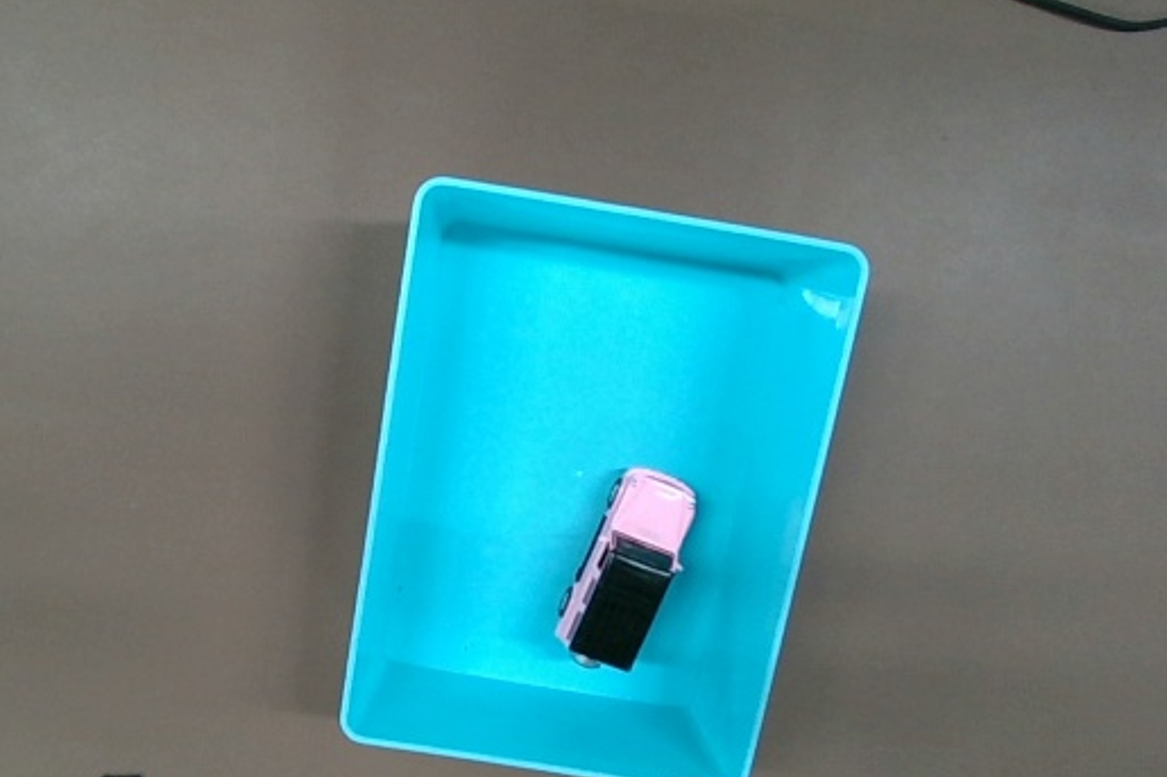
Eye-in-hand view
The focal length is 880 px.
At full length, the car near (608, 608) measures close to 12.9 cm.
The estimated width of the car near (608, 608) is 5.5 cm.
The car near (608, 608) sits 54.2 cm from the camera.
